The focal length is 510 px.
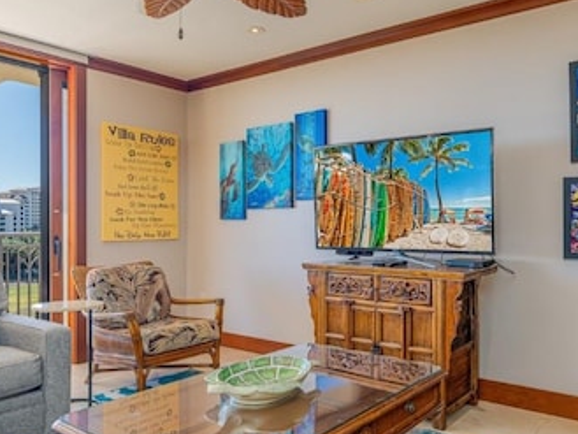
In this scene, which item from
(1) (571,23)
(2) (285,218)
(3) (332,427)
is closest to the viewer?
(3) (332,427)

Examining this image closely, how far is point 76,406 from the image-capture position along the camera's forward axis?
3.29 m

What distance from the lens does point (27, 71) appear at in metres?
4.38

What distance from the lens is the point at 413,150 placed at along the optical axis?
3.20 m

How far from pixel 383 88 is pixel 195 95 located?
2107 millimetres

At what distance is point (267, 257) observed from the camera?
4494 millimetres

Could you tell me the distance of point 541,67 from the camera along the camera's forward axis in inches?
118

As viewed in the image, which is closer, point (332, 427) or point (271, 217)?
point (332, 427)

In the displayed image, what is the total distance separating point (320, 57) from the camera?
411 centimetres

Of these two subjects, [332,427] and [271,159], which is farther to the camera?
[271,159]

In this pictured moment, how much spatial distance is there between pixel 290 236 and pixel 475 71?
6.32 feet

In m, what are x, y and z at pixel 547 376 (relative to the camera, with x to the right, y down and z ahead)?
(1.57, 0.97, 2.97)

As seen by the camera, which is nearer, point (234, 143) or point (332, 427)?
point (332, 427)

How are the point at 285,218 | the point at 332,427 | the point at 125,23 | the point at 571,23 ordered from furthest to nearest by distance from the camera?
1. the point at 285,218
2. the point at 125,23
3. the point at 571,23
4. the point at 332,427

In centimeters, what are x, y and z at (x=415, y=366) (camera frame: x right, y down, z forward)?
(58, 68, 228)

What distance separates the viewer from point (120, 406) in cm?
190

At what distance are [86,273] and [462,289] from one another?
2.67 meters

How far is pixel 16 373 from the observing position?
2637mm

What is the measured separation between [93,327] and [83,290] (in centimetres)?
31

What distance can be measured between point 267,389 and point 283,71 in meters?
3.17

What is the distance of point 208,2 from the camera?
3291 millimetres

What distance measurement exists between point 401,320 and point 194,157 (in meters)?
2.91

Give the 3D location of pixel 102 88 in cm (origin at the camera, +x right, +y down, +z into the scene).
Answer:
(-156, -108, 454)
